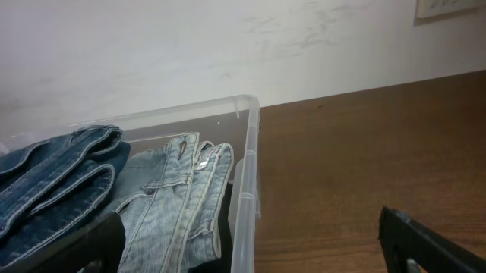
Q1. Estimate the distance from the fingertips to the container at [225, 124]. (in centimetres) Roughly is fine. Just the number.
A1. 26

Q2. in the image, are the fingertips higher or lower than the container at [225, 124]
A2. lower

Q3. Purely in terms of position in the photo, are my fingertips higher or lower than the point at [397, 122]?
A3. lower

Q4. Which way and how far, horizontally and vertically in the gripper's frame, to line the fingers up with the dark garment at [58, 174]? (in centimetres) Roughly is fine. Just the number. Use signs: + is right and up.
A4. [-17, -5]

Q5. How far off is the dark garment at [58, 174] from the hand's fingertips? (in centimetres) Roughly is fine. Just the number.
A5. 21

